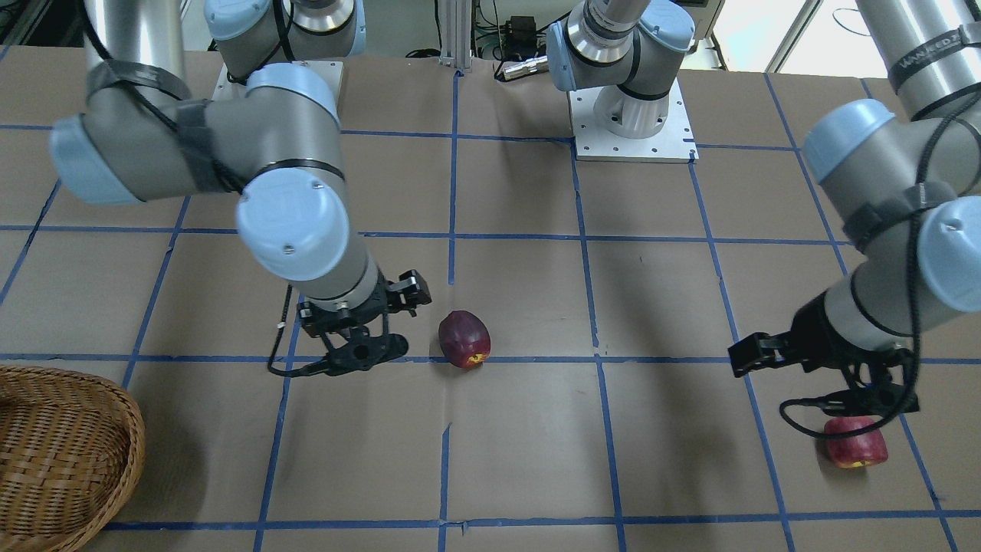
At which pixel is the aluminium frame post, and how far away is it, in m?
(455, 14), 1.087 m
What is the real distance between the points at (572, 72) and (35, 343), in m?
0.969
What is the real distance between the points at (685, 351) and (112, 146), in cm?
79.7
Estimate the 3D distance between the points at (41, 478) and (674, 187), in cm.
111.5
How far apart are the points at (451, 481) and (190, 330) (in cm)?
48.5
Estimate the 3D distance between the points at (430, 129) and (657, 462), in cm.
75.4
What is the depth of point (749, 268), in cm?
96.4
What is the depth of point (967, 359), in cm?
89.9
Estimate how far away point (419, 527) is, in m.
0.726
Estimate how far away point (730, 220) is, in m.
1.021
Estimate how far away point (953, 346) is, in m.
0.905
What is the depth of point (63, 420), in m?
0.764
